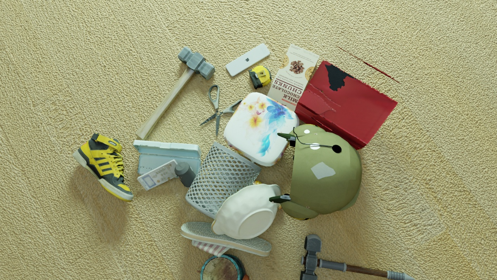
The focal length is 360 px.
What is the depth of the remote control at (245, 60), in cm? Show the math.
Edge pixels: (228, 71), (267, 48)
Real span parallel to the image plane: about 14.7 cm
Span in pixels = sqrt((267 - 228)^2 + (71 - 48)^2) = 45 px
Distance from the camera = focal length * real span / span in pixels = 360 * 14.7 / 45 = 117.6 cm
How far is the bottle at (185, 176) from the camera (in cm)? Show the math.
Edge pixels: (178, 163), (192, 183)
Real span parallel to the image plane: about 7.2 cm
Span in pixels = sqrt((192 - 178)^2 + (183 - 163)^2) = 24 px
Distance from the camera = focal length * real span / span in pixels = 360 * 7.2 / 24 = 108.0 cm
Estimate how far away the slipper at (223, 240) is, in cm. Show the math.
Edge pixels: (181, 227), (271, 248)
Real span parallel to the image plane: about 26.5 cm
Span in pixels = sqrt((271 - 181)^2 + (248 - 227)^2) = 92 px
Distance from the camera = focal length * real span / span in pixels = 360 * 26.5 / 92 = 103.7 cm
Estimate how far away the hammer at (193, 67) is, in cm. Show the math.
Edge pixels: (202, 55), (138, 138)
Real span parallel to the image plane: about 32.9 cm
Span in pixels = sqrt((202 - 138)^2 + (138 - 55)^2) = 105 px
Distance from the camera = focal length * real span / span in pixels = 360 * 32.9 / 105 = 112.8 cm
